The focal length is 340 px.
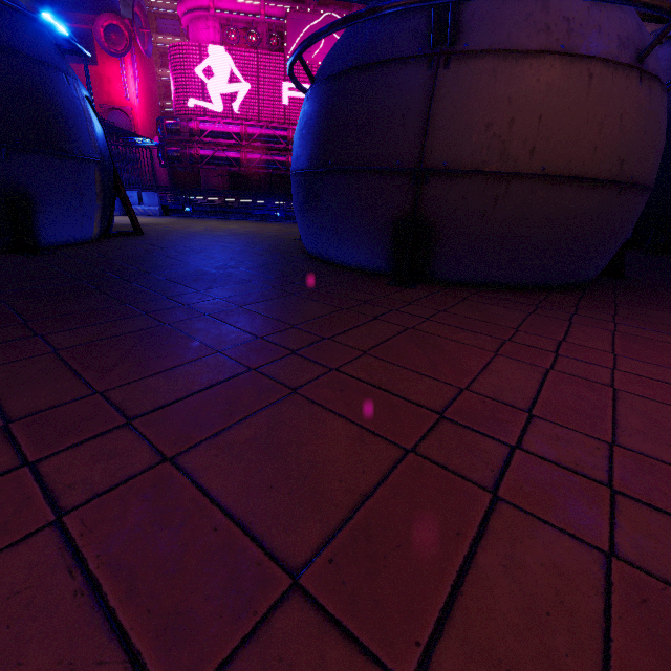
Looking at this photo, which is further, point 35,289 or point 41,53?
point 41,53

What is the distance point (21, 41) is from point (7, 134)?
1851mm

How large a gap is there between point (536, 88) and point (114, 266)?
674 cm

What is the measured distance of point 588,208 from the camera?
201 inches

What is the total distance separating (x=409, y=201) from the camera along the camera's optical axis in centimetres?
526

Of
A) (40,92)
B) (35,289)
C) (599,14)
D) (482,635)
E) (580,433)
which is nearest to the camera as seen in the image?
(482,635)

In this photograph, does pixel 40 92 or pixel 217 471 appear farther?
pixel 40 92

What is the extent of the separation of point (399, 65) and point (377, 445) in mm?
5583

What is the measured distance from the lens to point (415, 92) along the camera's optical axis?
15.9ft

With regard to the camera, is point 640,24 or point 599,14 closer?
point 599,14

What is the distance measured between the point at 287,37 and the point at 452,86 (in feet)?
135

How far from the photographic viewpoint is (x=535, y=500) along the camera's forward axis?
5.15 ft

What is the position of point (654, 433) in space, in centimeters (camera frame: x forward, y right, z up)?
(212, 202, -62)

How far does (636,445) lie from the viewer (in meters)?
2.00

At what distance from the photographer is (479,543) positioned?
4.44 feet

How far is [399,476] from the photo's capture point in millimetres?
1658

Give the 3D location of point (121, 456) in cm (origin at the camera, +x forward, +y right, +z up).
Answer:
(167, -107, -60)

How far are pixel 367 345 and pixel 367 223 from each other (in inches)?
131

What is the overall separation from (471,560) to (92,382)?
2.44 metres

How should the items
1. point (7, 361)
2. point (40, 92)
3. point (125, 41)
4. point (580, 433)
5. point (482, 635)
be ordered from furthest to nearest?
point (125, 41) → point (40, 92) → point (7, 361) → point (580, 433) → point (482, 635)

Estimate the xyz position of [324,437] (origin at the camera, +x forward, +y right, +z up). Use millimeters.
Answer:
(1892, -62, -576)

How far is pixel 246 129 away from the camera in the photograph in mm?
36344

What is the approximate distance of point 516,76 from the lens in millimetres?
4516
